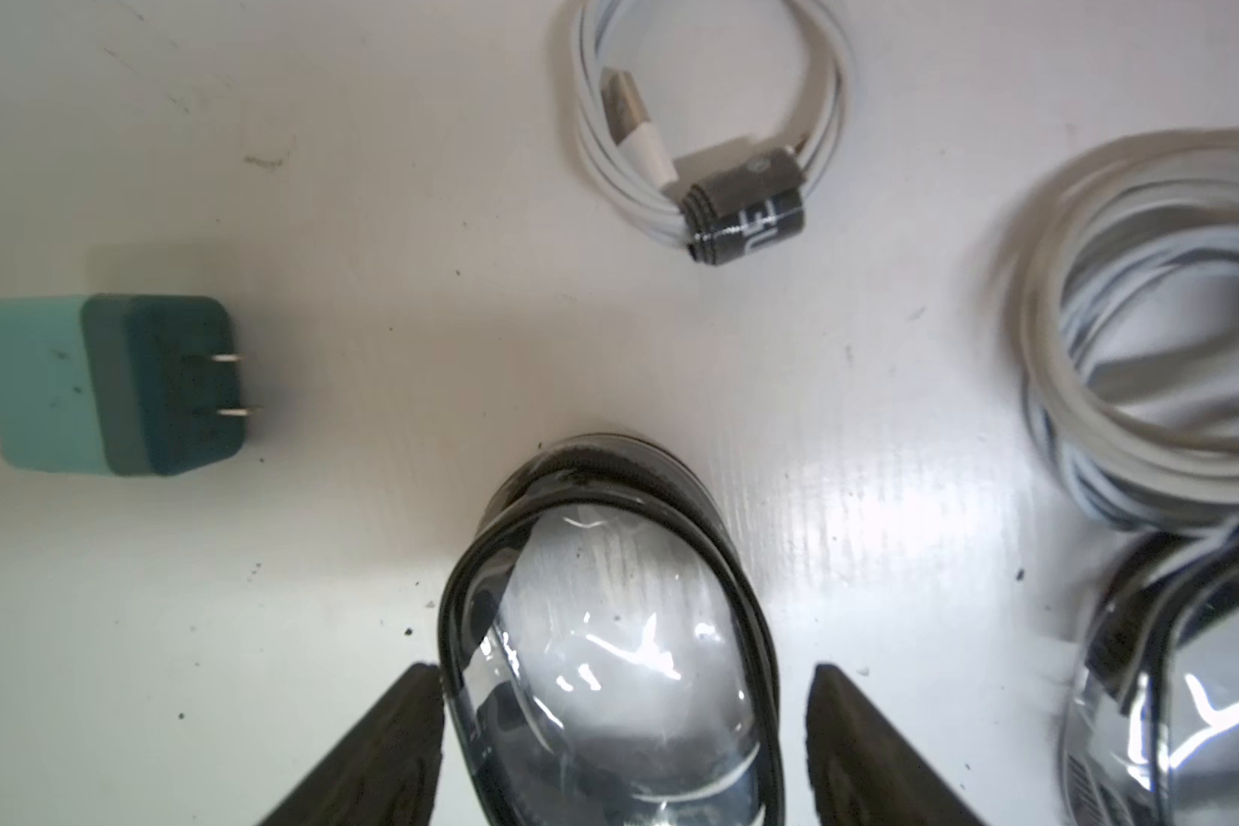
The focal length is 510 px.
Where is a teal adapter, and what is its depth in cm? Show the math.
Location: (114, 383)
Endpoints: (107, 294), (113, 475)
Span in pixels = √((113 - 107)² + (475 - 294)²) = 181 px
Actual span ≈ 3.9 cm
Depth = focal length × actual span / span in pixels = 510 × 3.9 / 181 = 11.0 cm
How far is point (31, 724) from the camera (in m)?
0.17
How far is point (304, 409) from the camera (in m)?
0.14
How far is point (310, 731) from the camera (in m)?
0.16
